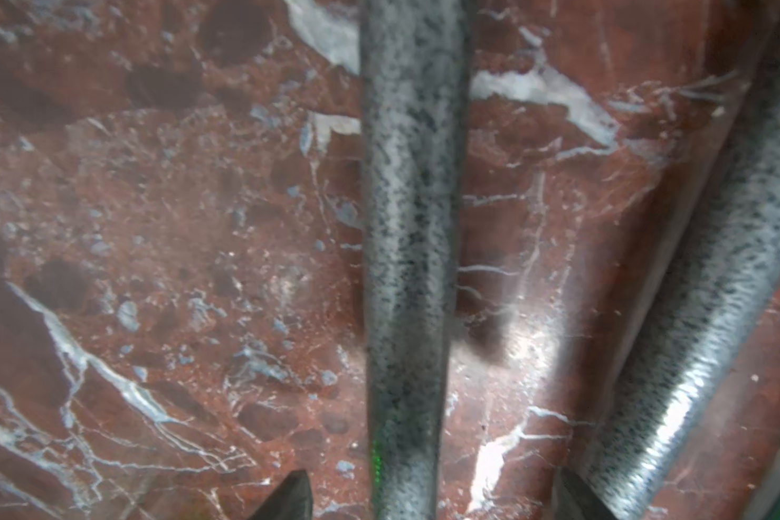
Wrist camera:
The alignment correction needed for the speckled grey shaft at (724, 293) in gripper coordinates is 7.2cm to the right and 4.7cm up.
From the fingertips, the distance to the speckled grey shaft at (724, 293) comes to 8.8cm.
